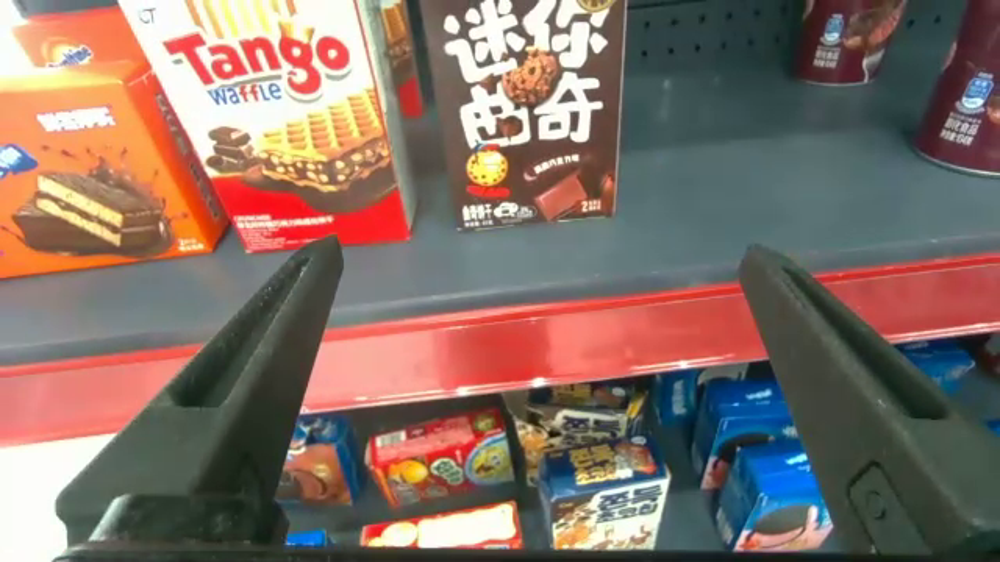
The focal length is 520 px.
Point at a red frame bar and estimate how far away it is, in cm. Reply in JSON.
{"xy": [491, 350], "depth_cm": 25.0}
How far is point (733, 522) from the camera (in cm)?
52.0
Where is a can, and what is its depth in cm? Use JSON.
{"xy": [849, 25], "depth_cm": 39.5}
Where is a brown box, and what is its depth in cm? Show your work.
Location: (525, 53)
Edge pixels: (441, 114), (619, 114)
Span in the image = 619 - 441 = 178 px
True span: about 8.8 cm
Depth = focal length * true span / span in the image = 520 * 8.8 / 178 = 25.7 cm
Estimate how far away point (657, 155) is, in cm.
35.7
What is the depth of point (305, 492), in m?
0.58
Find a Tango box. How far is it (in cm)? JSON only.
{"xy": [272, 69], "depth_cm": 23.3}
